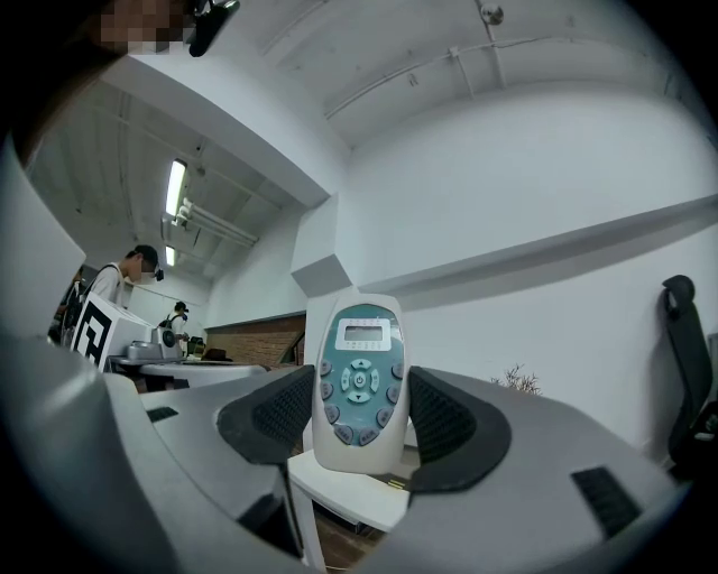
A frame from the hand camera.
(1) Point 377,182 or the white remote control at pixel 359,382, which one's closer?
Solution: The white remote control at pixel 359,382
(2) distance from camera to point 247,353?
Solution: 191.1 cm
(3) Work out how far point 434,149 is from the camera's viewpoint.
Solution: 93.8 cm
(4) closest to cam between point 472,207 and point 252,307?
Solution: Point 472,207
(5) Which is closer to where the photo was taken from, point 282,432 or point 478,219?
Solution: Point 282,432
